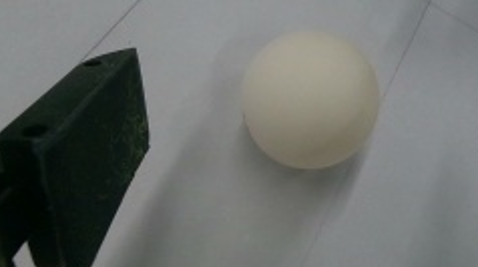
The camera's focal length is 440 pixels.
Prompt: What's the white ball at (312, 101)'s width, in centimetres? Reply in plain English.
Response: Edge to edge, the white ball at (312, 101) spans 3.8 centimetres.

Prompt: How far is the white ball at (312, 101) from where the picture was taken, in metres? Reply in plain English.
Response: Measured from the camera, the white ball at (312, 101) is 0.110 metres away.

